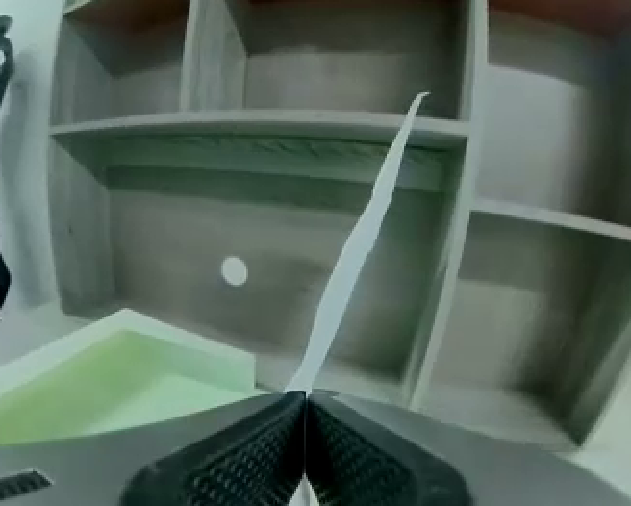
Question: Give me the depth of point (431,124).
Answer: 24 cm

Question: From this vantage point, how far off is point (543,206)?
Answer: 35 cm

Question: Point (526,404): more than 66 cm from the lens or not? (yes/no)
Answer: no

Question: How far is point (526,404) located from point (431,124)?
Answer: 42 cm

